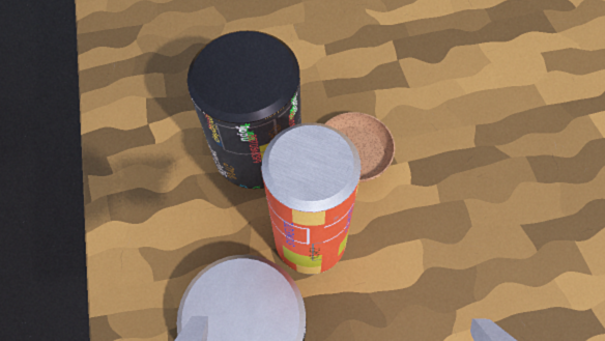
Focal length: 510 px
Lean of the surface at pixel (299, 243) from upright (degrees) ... 0
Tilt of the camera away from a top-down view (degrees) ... 26
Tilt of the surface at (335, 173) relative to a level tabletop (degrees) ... 0
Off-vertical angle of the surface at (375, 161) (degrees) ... 89
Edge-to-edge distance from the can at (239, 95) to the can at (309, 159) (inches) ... 1
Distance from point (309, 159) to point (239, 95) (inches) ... 3
